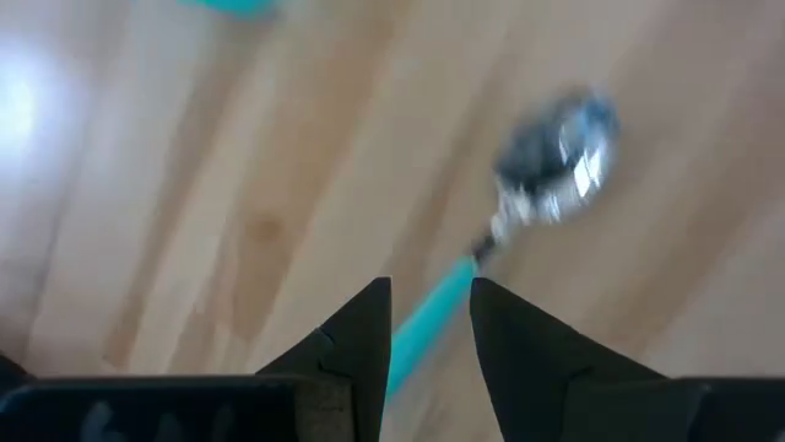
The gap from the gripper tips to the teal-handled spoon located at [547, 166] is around 101 millimeters.
